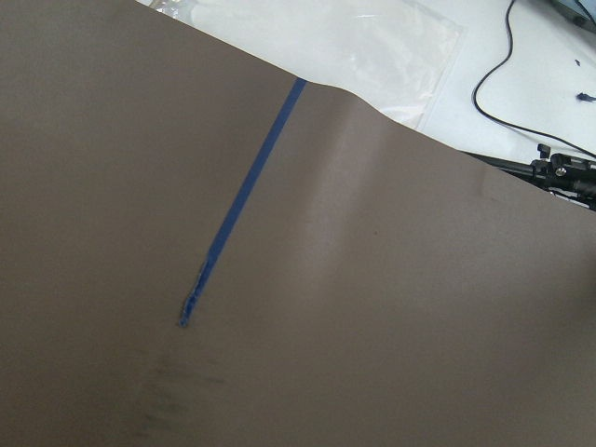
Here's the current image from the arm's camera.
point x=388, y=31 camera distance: 23.5 inches.
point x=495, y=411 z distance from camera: 14.0 inches.
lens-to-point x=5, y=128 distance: 14.6 inches.
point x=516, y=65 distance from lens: 24.2 inches.
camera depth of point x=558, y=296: 15.5 inches.
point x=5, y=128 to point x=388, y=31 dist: 18.8 inches.
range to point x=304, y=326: 13.9 inches.
